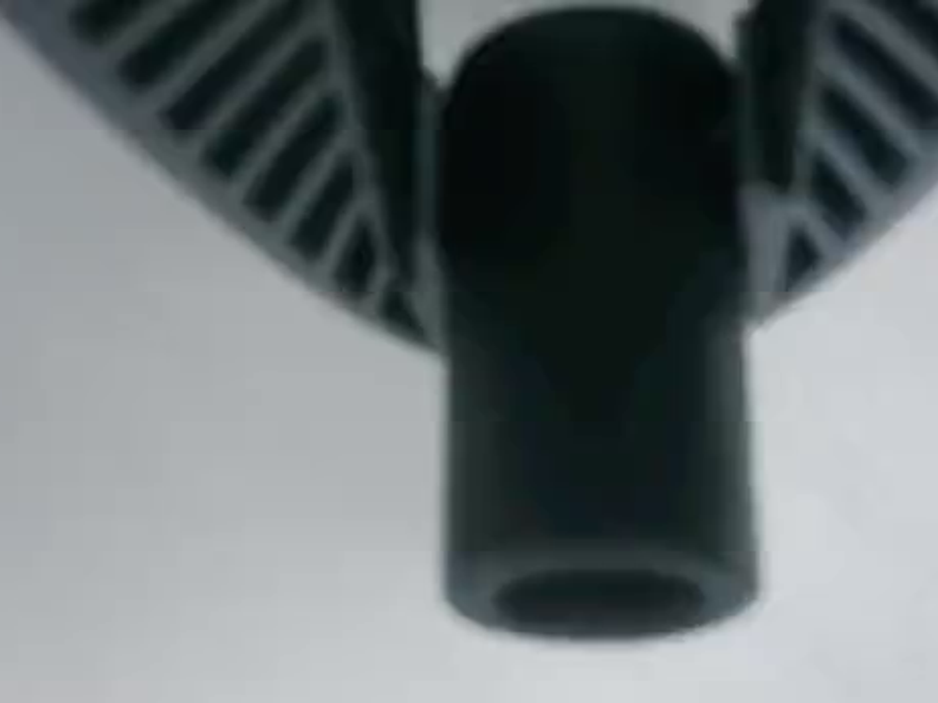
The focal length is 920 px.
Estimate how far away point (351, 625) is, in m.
0.17
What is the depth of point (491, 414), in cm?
6.9
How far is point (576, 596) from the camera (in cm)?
7.9
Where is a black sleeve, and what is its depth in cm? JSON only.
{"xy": [596, 466], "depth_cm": 6.5}
